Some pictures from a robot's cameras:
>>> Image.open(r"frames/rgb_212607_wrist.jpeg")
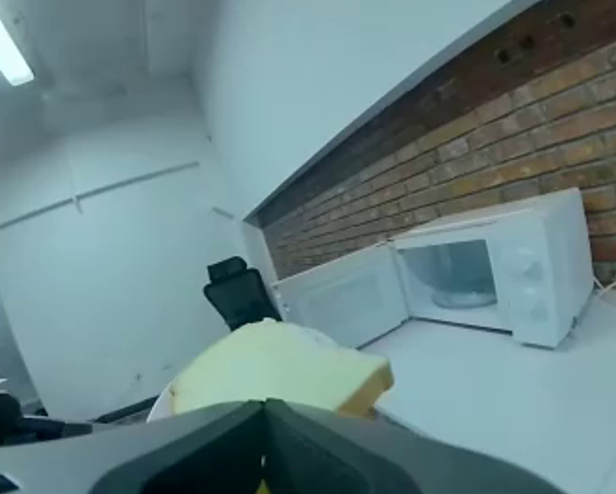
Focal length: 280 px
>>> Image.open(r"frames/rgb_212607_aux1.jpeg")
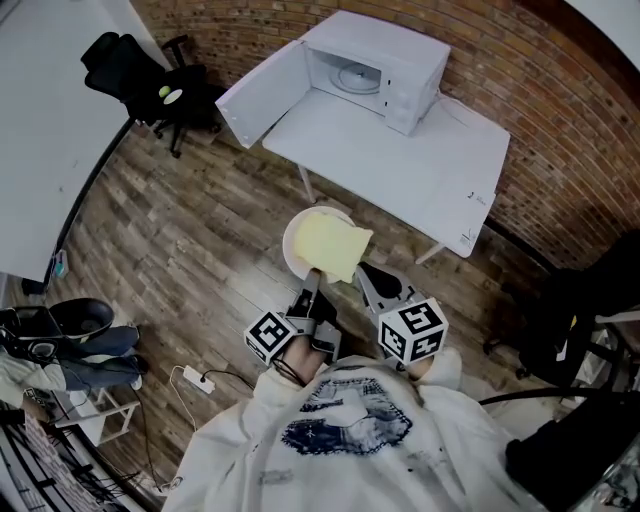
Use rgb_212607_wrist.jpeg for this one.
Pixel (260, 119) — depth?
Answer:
1.64m
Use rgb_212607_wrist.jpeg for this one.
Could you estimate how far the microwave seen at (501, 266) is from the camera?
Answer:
0.50m
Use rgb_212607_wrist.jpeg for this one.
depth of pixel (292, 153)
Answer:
1.45m
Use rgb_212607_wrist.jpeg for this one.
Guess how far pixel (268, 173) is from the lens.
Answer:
1.80m
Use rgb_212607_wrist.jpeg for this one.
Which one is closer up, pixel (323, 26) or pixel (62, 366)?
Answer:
pixel (323, 26)
